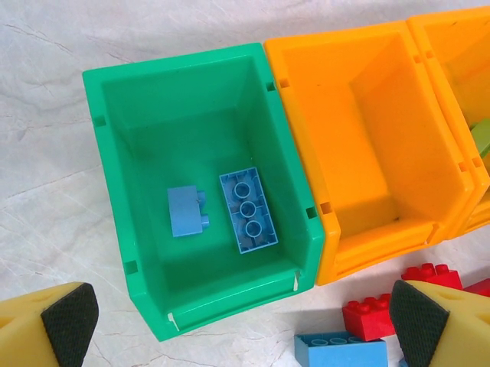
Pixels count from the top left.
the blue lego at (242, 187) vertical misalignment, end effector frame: down by 3.9cm
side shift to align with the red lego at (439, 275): right by 16.5cm
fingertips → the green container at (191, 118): 20.3cm
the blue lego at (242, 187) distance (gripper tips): 15.9cm
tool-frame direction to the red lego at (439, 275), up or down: down
